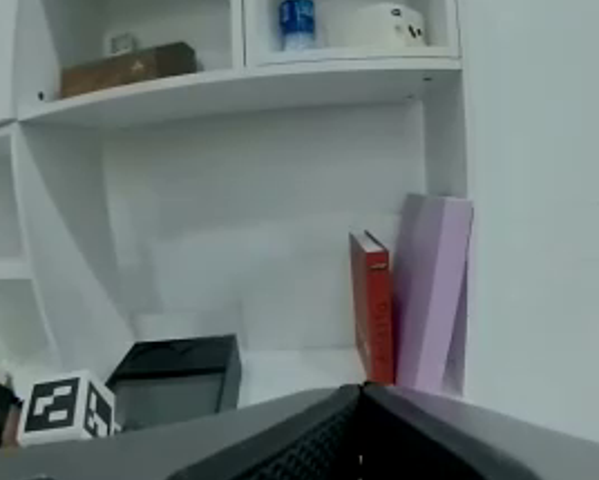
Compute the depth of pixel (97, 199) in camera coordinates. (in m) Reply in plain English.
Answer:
Pixel (97, 199) appears at a camera distance of 0.693 m.
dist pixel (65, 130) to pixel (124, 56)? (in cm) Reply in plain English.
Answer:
The distance separating pixel (65, 130) and pixel (124, 56) is roughly 20.3 cm.
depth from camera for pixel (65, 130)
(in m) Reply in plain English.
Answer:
Seen from the camera, pixel (65, 130) lies at a depth of 0.584 m.
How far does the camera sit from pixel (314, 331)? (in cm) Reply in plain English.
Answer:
Seen from the camera, pixel (314, 331) lies at a depth of 73.8 cm.
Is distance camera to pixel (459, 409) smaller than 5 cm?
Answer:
nope
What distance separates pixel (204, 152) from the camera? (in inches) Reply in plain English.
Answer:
In this image, the depth of pixel (204, 152) is roughly 27.1 in.
